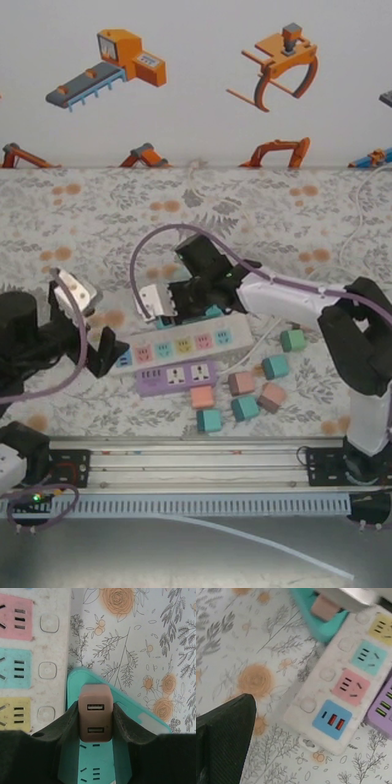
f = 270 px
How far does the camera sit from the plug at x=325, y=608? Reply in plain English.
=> Around 11.2 inches.
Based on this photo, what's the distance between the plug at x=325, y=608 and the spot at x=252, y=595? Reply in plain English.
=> It's about 5.4 inches.
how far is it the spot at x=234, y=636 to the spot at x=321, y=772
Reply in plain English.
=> Best guess: 8.2 inches.
